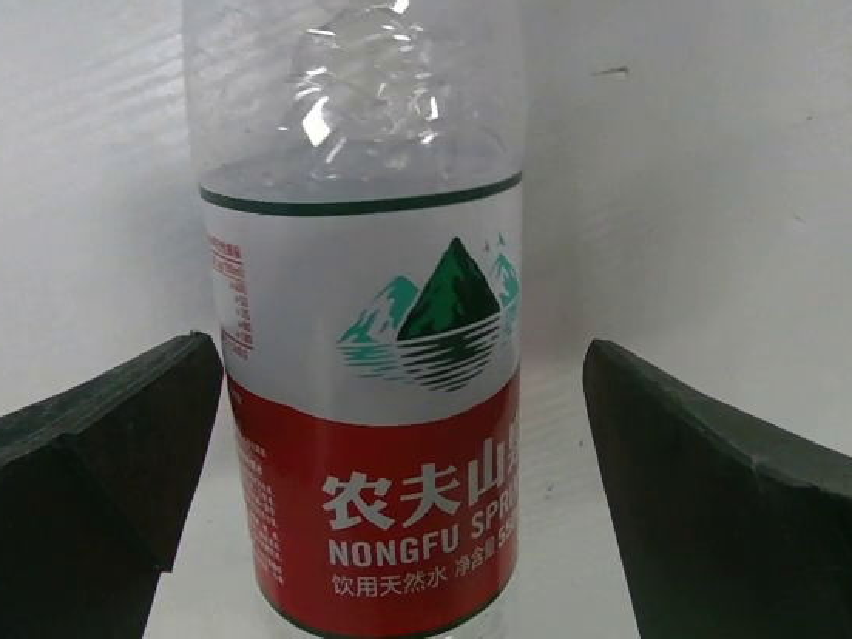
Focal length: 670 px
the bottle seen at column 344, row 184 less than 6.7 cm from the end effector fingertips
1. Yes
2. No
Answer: 1.
